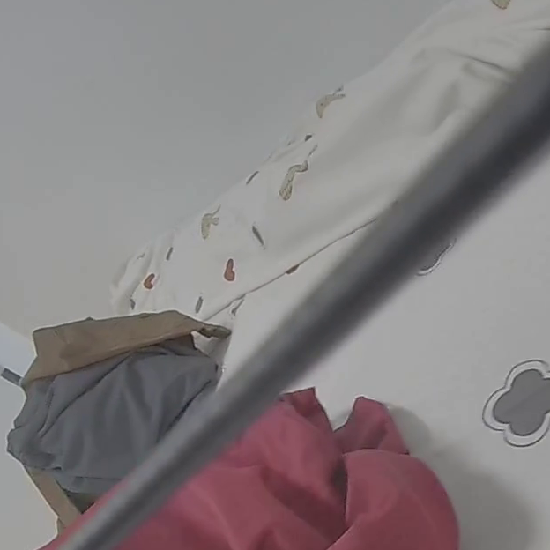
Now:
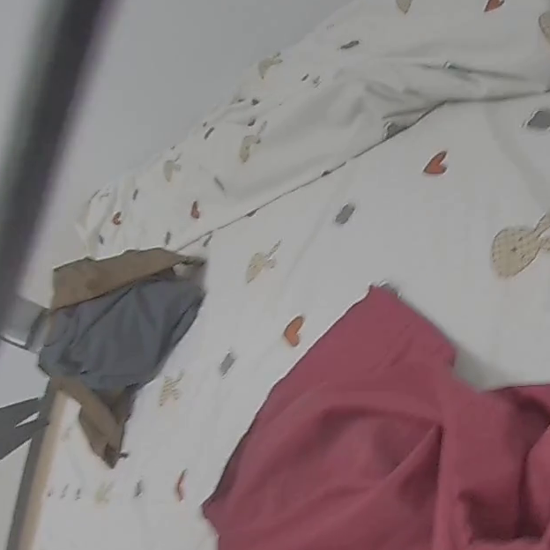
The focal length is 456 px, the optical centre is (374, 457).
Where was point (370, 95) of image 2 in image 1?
[470, 80]
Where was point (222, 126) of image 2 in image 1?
[269, 167]
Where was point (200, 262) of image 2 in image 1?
[224, 333]
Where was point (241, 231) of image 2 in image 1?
[277, 291]
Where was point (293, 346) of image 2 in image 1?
hidden
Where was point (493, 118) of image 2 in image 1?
out of view
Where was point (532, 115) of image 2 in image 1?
out of view
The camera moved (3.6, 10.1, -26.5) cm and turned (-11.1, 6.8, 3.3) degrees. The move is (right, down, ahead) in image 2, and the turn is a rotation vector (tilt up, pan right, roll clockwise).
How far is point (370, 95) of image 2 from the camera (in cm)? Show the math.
In image 1: (470, 80)
Lens distortion: too large to triangulate
Estimated depth: about 53.3 cm
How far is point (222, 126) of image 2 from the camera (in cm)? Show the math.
In image 1: (269, 167)
Lens distortion: too large to triangulate
Estimated depth: about 83.4 cm
